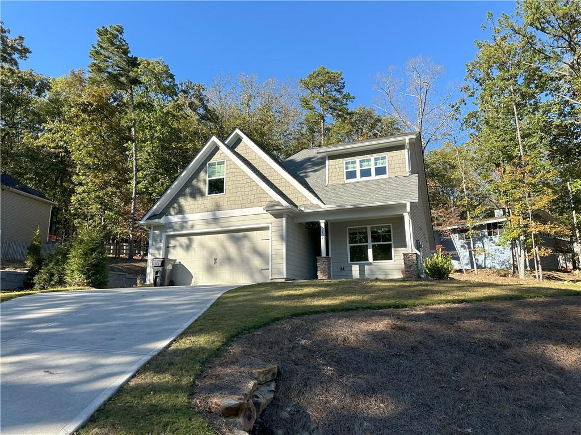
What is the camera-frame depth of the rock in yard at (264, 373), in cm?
401.2
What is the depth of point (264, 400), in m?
3.768
